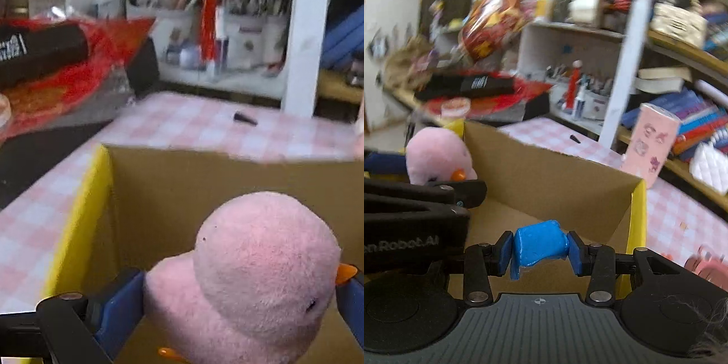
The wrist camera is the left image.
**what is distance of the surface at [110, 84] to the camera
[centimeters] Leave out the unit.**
52.8

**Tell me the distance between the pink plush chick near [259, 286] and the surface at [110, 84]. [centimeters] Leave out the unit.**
45.7

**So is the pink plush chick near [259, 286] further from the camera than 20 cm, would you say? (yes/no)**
No.

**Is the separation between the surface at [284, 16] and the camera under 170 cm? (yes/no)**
Yes.

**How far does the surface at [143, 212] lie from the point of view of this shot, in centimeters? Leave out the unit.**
27.1

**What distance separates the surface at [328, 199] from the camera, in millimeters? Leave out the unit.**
264

